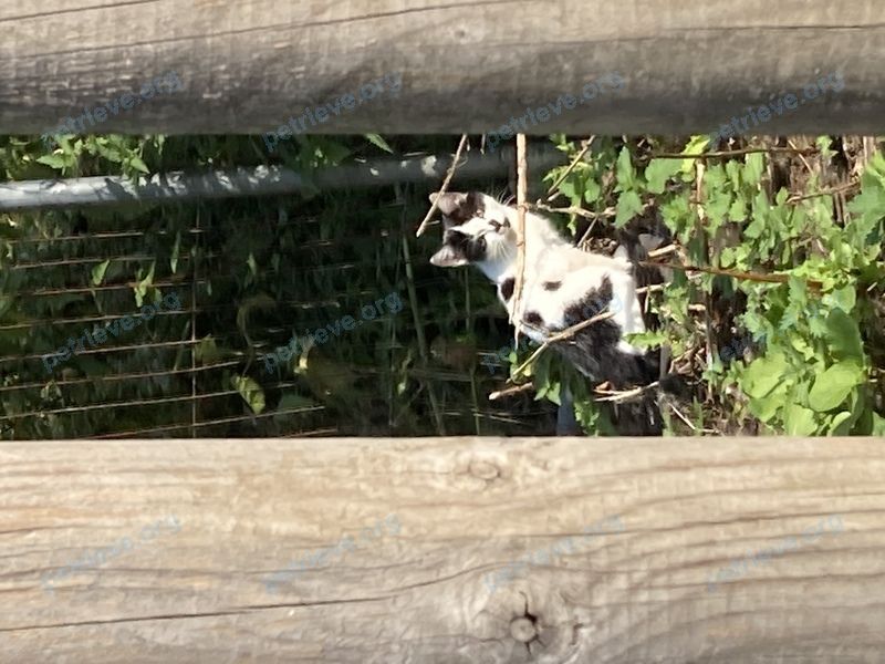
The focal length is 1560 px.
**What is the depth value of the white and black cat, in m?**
1.93 meters.

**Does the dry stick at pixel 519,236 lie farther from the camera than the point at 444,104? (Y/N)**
Y.

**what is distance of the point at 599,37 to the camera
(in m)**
1.00 meters.

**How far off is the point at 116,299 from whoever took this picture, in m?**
2.23 meters.

